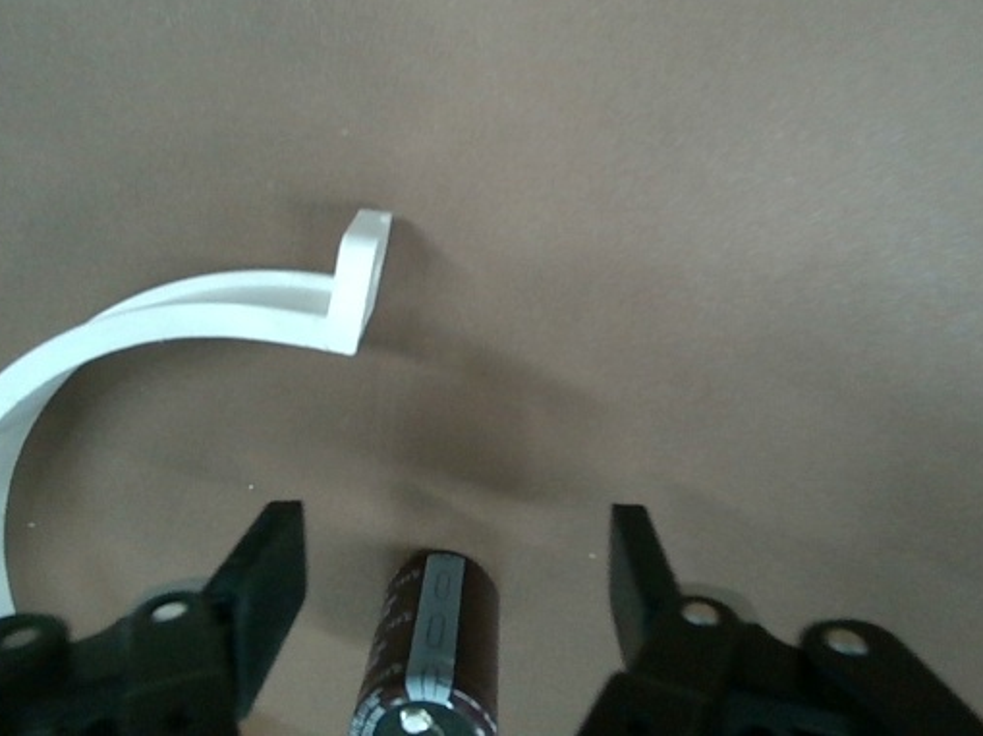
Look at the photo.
I'm trying to aim at the capacitor at (429, 679) — tell me the sideways and up/down shift.
Left: 0.2in, down: 0.6in.
